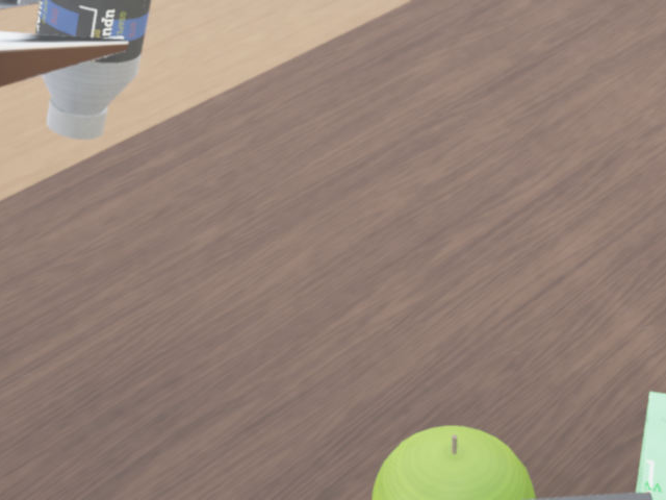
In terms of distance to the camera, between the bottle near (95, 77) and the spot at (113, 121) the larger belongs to the spot at (113, 121).
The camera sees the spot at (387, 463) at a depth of 57.4 cm.
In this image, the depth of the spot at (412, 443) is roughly 57.3 cm.
